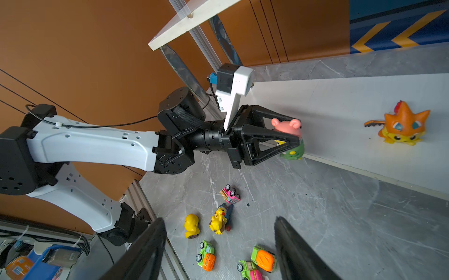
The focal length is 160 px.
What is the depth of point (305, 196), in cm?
32.8
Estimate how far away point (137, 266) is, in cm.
6.4
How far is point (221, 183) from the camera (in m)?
0.466
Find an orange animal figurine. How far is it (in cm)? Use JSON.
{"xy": [404, 127], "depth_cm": 20.2}
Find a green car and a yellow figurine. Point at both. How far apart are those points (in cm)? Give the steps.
Green car: pixel (245, 266), depth ≈ 29.6 cm
Yellow figurine: pixel (190, 223), depth ≈ 41.3 cm
Gap across the image ≈ 12.5 cm
Depth gap = 41.3 − 29.6 = 11.7 cm
Total distance = √(gap across the image² + depth gap²) = √(12.5² + 11.7²) = 17.1 cm
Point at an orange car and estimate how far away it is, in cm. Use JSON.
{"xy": [264, 259], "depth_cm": 27.9}
